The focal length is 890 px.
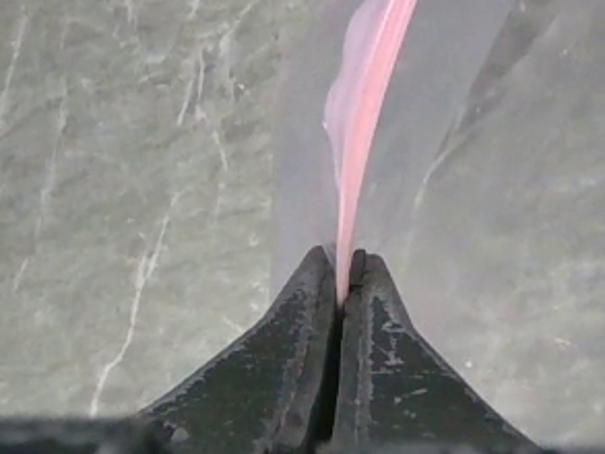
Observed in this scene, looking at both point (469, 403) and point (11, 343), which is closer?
point (469, 403)

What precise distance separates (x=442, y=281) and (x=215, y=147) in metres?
0.136

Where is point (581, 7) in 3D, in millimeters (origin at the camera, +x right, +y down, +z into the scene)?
(134, -105, 411)

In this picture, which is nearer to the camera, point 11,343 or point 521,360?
point 521,360

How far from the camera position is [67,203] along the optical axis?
495mm

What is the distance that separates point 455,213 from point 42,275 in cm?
22.9

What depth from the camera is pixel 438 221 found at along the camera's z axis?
445 millimetres

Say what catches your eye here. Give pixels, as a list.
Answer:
- clear zip-top bag (527,137)

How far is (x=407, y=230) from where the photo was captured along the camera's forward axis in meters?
0.451

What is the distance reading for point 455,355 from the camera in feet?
1.490

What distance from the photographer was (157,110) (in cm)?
47.3

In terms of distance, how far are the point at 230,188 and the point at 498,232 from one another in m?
0.140

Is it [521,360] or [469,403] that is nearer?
[469,403]

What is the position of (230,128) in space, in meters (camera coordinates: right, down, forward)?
(-0.036, -0.051, 0.464)

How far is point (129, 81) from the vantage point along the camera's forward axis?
1.556 ft

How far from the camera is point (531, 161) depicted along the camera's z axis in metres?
0.428

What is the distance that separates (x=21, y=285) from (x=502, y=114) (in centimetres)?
27.9

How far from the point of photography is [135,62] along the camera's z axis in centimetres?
47.1
